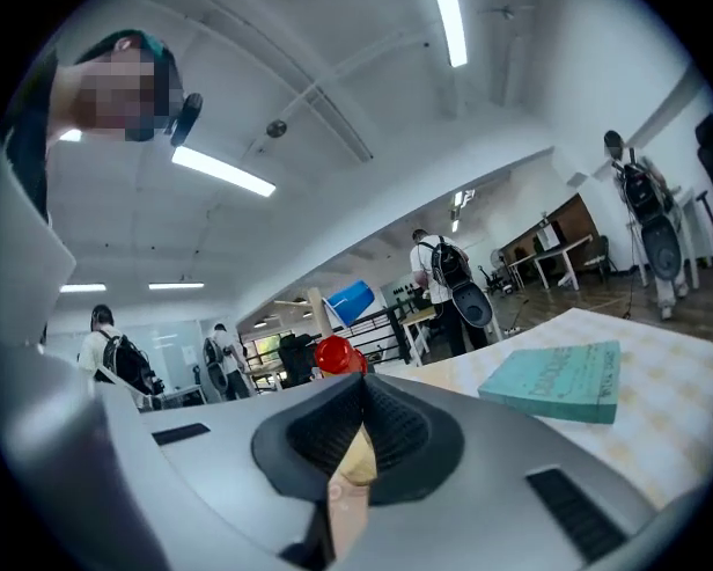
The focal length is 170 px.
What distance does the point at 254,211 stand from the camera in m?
3.009

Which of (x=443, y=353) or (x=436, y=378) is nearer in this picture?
(x=436, y=378)

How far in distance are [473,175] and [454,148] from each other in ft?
1.792

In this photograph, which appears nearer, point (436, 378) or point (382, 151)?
point (436, 378)

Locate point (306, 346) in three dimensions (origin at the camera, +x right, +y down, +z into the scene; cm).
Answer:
(-71.8, 86.8, 236.3)

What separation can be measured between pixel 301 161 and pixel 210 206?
1.770 meters

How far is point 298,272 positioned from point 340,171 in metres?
2.043

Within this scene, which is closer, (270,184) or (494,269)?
(270,184)

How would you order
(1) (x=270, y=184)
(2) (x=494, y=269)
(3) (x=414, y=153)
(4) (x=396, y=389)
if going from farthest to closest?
(2) (x=494, y=269)
(3) (x=414, y=153)
(1) (x=270, y=184)
(4) (x=396, y=389)

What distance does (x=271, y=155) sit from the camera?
83.95 inches

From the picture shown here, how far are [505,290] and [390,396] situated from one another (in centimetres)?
553.6

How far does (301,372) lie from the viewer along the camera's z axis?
2043 mm

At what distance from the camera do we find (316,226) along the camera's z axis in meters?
3.093

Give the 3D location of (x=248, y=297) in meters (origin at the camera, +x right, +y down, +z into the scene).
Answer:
(-2.792, 0.291, 4.131)

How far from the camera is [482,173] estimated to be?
184.7 cm

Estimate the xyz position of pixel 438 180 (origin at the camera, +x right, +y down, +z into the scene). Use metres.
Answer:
(1.157, -1.520, 2.148)

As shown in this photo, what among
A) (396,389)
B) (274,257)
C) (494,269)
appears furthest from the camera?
(494,269)

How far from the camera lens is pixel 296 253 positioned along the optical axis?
332.2 centimetres

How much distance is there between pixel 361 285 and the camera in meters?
0.318

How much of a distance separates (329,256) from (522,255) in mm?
4913

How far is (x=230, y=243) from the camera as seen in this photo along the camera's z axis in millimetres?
3523

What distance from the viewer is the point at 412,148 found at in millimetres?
2280

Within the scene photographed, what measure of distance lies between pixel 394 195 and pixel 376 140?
1.008 meters
